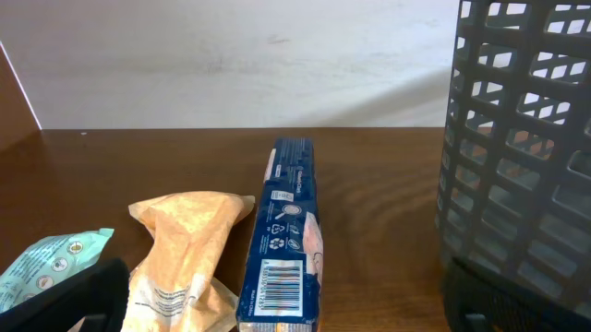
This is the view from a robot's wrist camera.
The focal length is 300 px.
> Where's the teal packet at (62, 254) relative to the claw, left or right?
left
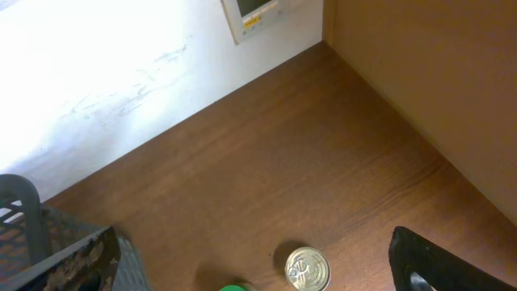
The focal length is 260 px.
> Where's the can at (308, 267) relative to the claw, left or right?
right
